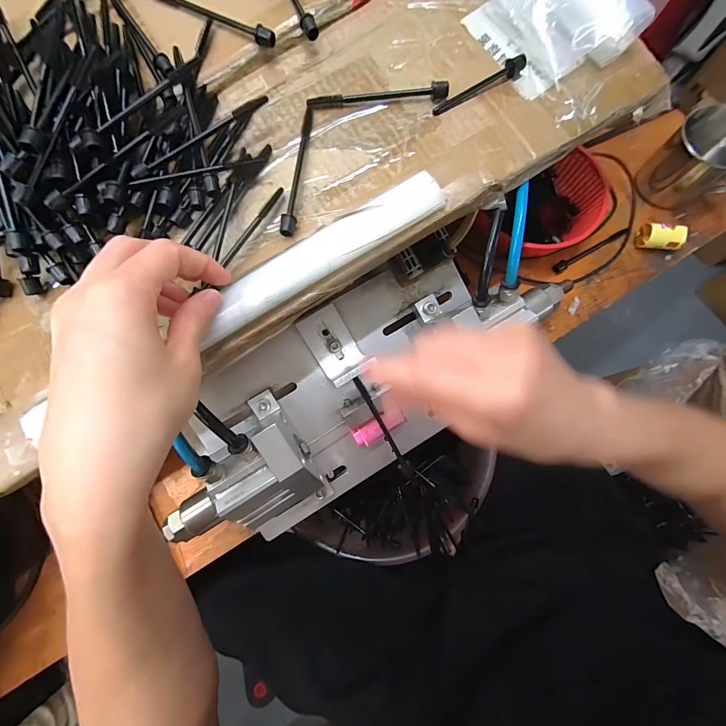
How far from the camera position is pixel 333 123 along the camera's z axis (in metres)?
0.241

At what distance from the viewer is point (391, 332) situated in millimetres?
312

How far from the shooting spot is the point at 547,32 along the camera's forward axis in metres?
0.237

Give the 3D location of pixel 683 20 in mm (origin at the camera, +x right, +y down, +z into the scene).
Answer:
(1114, -1193, 1170)

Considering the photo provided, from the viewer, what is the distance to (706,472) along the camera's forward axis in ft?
0.755

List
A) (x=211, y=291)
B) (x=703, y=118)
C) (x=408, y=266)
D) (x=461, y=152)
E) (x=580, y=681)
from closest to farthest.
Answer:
(x=211, y=291) < (x=461, y=152) < (x=408, y=266) < (x=703, y=118) < (x=580, y=681)

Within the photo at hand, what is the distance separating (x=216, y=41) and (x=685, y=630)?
26.21 inches

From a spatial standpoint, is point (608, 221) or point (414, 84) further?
point (608, 221)

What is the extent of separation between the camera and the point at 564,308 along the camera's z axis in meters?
0.361

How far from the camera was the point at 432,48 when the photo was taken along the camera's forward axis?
0.817 feet

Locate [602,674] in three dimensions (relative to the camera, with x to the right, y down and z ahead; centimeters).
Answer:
(26.6, 34.6, 37.4)

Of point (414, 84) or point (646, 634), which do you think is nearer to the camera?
point (414, 84)

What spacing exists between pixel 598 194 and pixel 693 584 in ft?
2.786

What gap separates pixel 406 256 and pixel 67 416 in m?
0.243

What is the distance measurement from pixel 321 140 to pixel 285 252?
0.309ft

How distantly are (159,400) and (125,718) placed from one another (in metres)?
0.174

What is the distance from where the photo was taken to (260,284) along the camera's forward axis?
0.684 feet

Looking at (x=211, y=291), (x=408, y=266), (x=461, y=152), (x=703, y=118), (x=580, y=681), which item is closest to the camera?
(x=211, y=291)

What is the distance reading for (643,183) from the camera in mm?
385

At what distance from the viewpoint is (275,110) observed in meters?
0.242

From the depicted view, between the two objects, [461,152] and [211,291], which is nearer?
[211,291]

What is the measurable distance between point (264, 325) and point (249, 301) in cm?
1.9

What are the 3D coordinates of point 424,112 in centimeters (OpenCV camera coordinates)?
(4.4, -17.9, 24.1)
